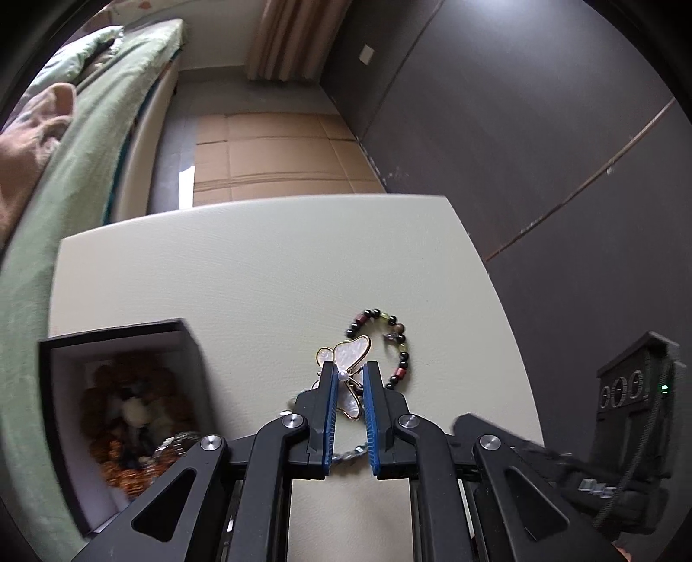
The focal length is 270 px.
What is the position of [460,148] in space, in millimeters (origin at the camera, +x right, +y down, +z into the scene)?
(311, -420, 598)

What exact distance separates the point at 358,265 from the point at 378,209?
7.3 centimetres

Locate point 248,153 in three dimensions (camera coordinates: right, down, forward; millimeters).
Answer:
(-358, -529, 805)

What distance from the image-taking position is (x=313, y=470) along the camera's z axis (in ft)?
0.21

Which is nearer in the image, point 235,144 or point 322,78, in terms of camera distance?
point 235,144

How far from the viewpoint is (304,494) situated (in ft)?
0.46

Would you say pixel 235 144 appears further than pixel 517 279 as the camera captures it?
Yes

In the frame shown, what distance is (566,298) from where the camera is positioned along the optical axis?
0.44 meters

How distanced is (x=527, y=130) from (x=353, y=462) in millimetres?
692

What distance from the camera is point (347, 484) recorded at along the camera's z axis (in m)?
0.15

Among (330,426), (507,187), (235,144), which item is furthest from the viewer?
(235,144)

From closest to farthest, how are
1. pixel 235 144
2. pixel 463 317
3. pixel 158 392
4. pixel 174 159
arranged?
pixel 158 392 → pixel 463 317 → pixel 174 159 → pixel 235 144

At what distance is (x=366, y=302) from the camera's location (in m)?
0.21

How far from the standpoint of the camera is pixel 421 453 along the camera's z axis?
0.06 m

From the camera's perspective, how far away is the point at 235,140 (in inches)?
32.03

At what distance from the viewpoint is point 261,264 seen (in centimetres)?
19.4

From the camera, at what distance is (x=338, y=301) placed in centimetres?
20.4

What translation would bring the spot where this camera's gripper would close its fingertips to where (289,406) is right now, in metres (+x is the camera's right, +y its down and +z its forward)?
(-0.038, 0.035, 0.033)

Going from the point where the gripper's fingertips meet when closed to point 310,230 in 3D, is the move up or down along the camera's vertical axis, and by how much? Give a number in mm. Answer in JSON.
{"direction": "up", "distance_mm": 95}

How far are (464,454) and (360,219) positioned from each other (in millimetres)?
219

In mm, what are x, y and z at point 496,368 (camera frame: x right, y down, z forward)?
(149, 68, 231)

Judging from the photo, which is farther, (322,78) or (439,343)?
(322,78)

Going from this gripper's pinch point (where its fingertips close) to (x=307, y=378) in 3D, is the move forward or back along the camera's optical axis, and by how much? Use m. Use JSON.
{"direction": "forward", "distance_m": 0.045}

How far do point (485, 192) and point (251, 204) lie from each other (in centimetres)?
60.0

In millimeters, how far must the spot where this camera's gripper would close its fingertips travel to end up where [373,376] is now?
31

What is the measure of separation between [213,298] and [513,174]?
0.65 meters

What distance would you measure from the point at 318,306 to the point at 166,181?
828 mm
